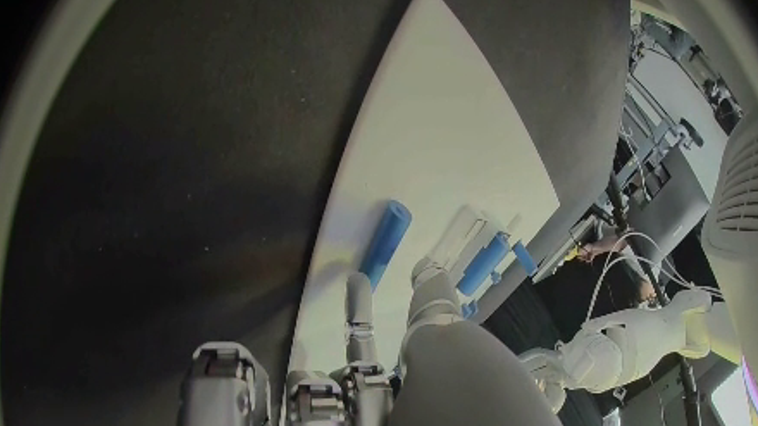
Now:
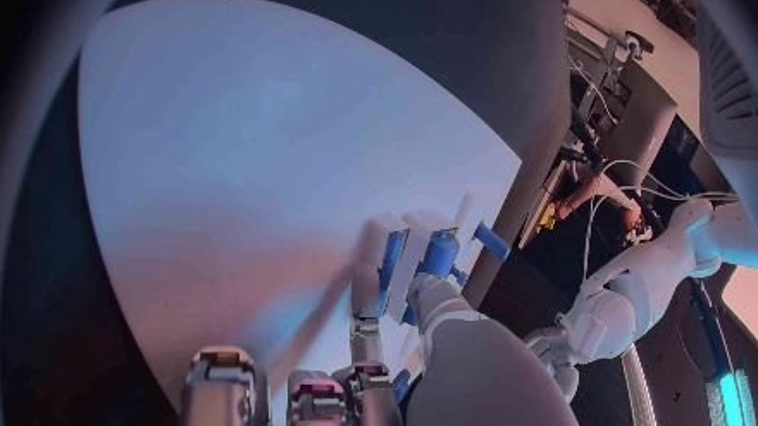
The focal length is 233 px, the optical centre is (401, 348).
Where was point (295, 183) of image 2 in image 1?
[451, 160]
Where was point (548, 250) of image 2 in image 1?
[559, 294]
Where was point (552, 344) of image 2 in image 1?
[547, 363]
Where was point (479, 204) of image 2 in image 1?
[523, 225]
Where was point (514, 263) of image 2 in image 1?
[524, 294]
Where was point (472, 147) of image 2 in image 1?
[533, 182]
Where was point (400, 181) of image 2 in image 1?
[490, 187]
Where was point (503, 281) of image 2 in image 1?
[511, 307]
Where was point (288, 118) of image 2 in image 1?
[465, 123]
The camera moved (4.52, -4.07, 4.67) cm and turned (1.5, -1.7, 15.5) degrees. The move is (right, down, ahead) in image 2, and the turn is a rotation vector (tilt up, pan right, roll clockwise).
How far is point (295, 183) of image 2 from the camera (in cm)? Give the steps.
Same point in image 1: (451, 160)
Lens distortion: too large to triangulate
Depth: about 6.9 cm
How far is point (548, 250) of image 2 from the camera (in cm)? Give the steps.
Same point in image 1: (559, 294)
Lens distortion: too large to triangulate
Depth: about 204.1 cm
